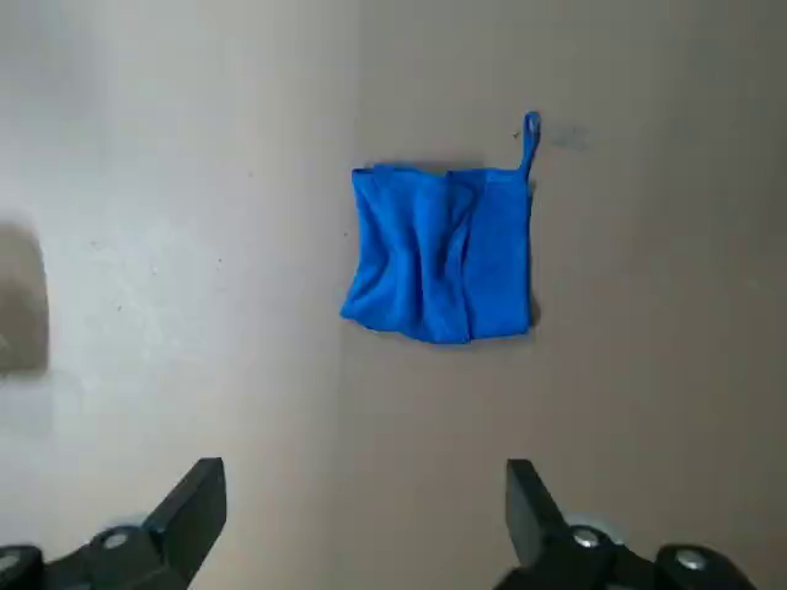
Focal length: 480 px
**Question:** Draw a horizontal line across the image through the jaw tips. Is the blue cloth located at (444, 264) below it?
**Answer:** No

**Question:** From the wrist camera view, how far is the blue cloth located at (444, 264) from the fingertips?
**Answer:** Approximately 10.4in

